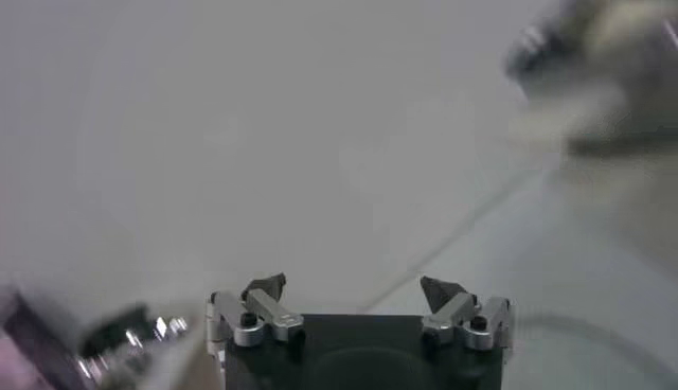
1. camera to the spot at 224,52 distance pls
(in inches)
20.9 in.
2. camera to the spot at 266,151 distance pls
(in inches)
22.3 in.
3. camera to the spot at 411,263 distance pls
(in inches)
24.2 in.
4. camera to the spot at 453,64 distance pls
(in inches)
21.3 in.
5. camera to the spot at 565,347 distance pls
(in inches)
11.9 in.
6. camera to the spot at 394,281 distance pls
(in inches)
24.5 in.
